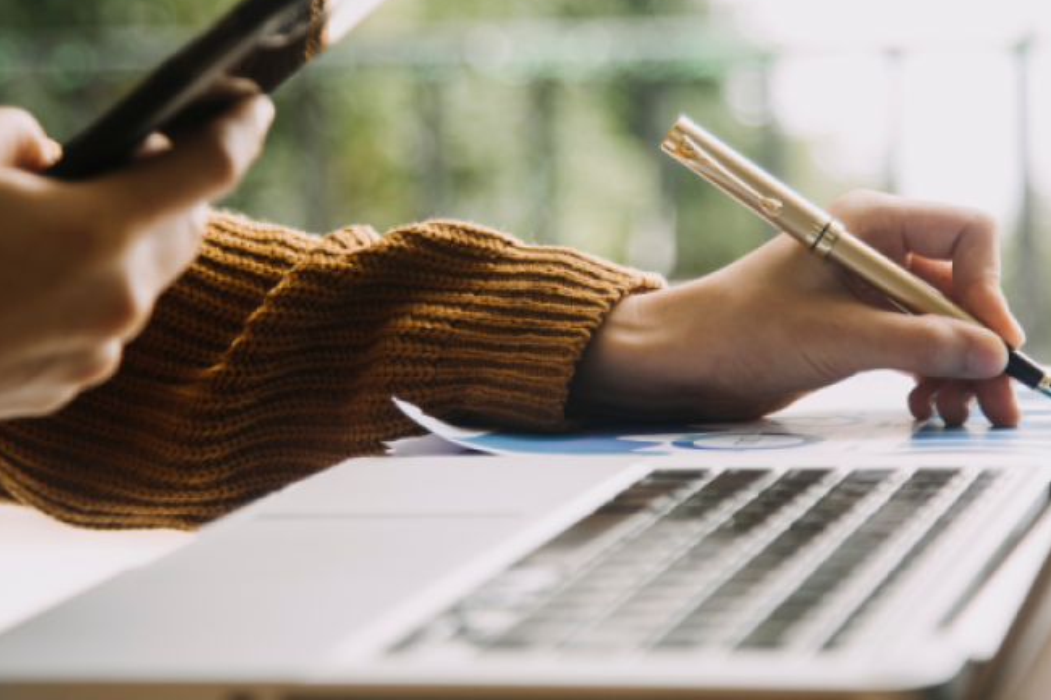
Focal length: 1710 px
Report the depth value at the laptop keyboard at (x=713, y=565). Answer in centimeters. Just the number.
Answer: 48.4
